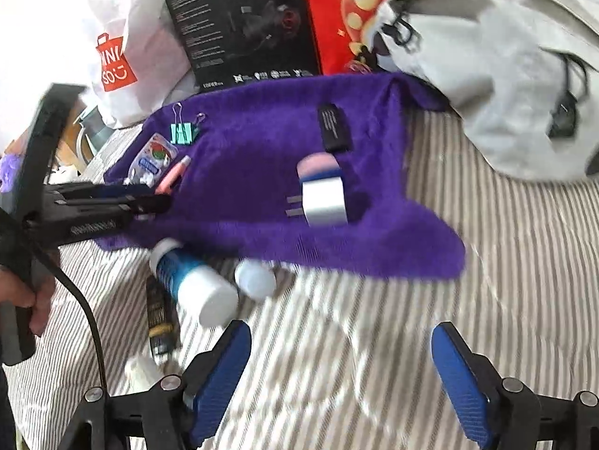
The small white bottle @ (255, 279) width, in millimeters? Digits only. 31
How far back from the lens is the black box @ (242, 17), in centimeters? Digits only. 26.5
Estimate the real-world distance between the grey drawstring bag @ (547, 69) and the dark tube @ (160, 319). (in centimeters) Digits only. 33.4
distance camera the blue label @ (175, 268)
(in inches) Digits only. 7.0
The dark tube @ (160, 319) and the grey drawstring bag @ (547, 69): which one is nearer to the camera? grey drawstring bag
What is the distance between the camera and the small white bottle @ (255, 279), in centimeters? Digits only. 18.0
